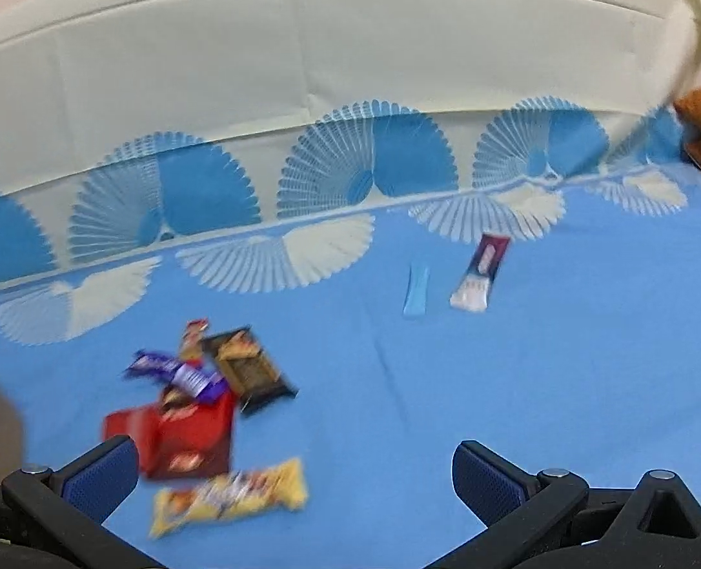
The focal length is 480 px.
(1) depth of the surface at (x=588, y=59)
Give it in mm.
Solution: 689
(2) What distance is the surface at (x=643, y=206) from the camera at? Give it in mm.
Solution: 657
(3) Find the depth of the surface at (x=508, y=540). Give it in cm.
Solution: 6.5
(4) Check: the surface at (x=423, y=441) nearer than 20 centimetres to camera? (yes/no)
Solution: no
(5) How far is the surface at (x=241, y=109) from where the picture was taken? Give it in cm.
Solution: 60.3
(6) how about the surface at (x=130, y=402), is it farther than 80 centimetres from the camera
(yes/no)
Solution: no
